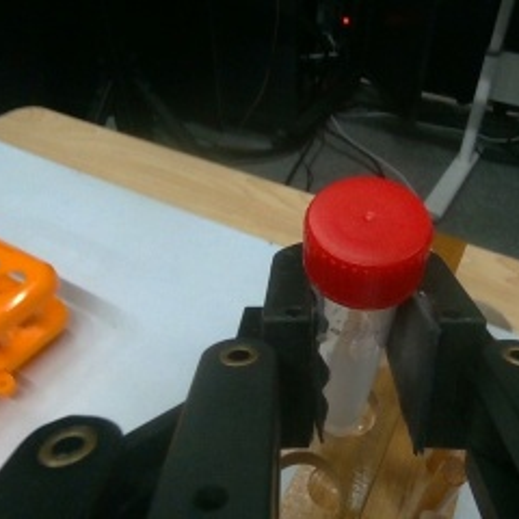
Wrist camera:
[request] Ignore everything else; how wide is the red cap?
[a] 3.3cm
[b] 2.0cm
[reply] b
